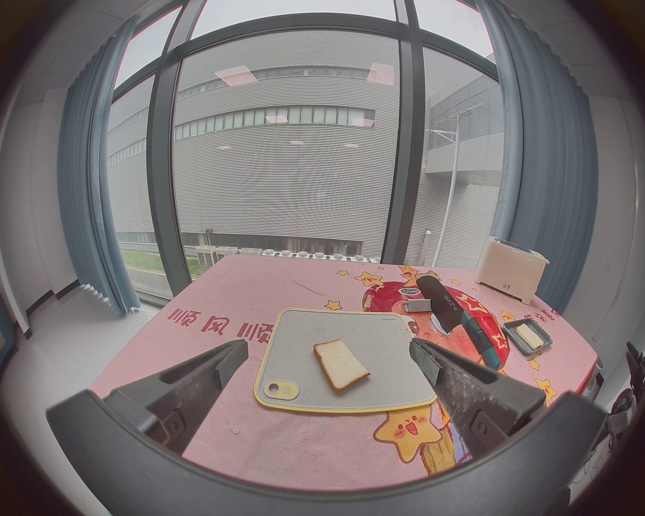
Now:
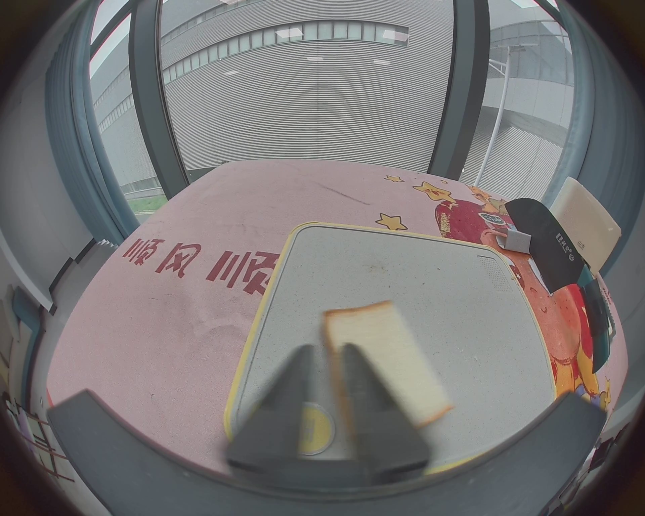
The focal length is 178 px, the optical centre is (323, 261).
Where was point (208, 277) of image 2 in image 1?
[237, 335]
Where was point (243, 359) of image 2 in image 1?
[261, 367]
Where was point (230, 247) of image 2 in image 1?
[246, 320]
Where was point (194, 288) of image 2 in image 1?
[230, 340]
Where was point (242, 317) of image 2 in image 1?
[258, 352]
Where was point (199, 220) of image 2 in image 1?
[221, 302]
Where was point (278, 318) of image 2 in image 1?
[275, 352]
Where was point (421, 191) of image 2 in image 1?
[359, 281]
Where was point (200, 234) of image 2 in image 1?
[226, 312]
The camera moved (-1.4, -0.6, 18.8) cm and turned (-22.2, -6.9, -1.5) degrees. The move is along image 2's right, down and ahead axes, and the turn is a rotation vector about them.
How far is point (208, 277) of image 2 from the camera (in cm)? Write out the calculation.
Match in image 1: (237, 335)
Lens distortion: too large to triangulate
Depth ≈ 14.4 cm
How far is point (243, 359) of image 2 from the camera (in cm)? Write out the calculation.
Match in image 1: (261, 367)
Lens distortion: too large to triangulate
Depth ≈ 9.4 cm
